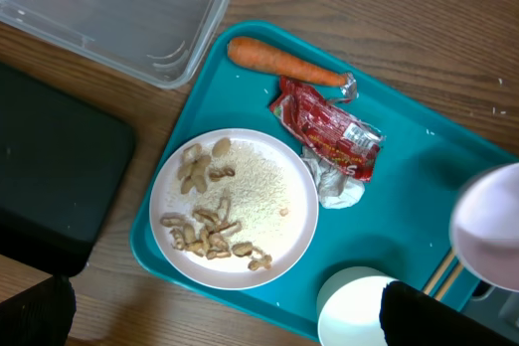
If you crop this photo a little at a time from the top edge, which of the carrot or the red wrapper gets cut off first? Format: JSON

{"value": "the carrot"}

If you read the image row by row starting at the top edge, which of the carrot or the red wrapper comes up first? Format: JSON

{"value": "the carrot"}

Which way should the camera pan to push the teal tray at <385, 235> out of the frame as quickly as possible: right or left? Format: JSON

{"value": "left"}

